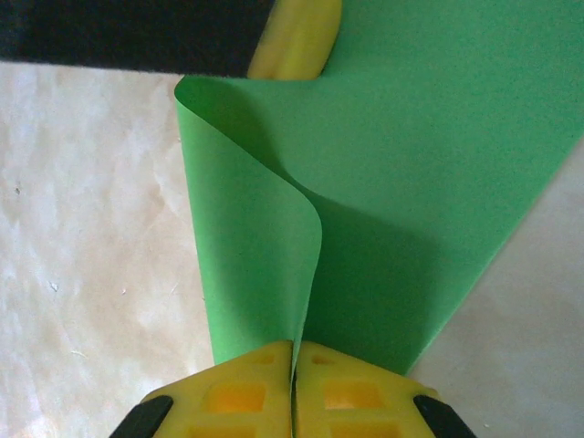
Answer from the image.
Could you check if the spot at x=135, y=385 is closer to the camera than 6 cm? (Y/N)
N.

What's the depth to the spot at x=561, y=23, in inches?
It's roughly 2.7 in from the lens.

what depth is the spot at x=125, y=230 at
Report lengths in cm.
Roughly 13.3 cm.

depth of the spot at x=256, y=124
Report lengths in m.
I'd say 0.103 m.

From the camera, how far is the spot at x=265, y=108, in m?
It's roughly 0.101 m from the lens.

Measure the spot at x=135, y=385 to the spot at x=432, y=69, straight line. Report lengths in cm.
Close to 13.7 cm.

